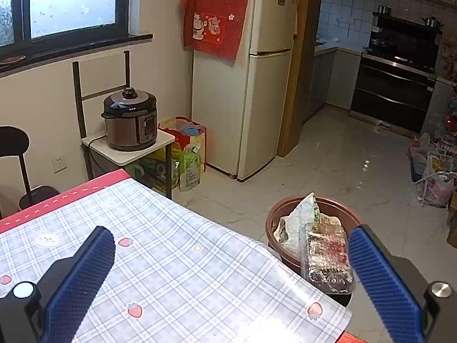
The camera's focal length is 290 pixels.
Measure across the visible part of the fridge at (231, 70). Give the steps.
Actual size ≈ 64.7 cm
Edges: (193, 66), (287, 78)
Size in pixels = √((287 - 193)² + (78 - 66)²) = 95 px
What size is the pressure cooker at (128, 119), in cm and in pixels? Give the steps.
Actual size ≈ 31.9 cm
Edges: (128, 86), (129, 150)
Size in pixels = √((129 - 128)² + (150 - 86)²) = 64 px
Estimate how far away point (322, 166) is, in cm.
229.4
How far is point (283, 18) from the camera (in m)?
1.68
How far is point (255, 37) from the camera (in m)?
1.54
